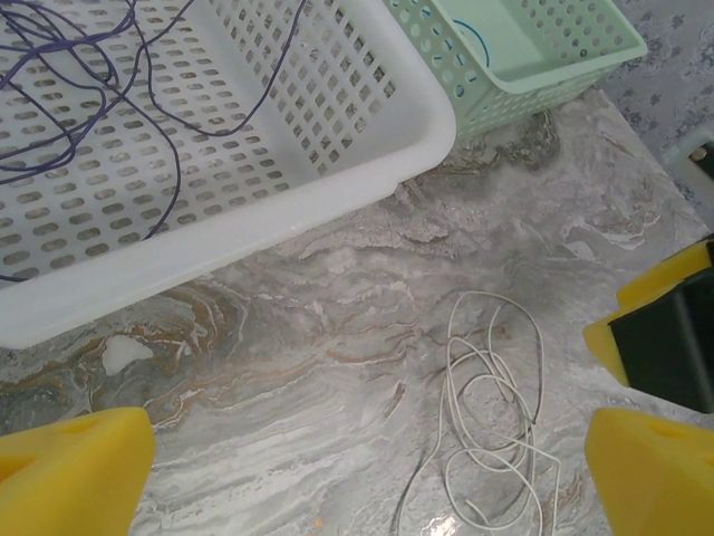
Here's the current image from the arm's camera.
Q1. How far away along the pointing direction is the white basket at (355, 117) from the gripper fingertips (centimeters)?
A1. 19.3

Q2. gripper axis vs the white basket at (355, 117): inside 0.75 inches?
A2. No.

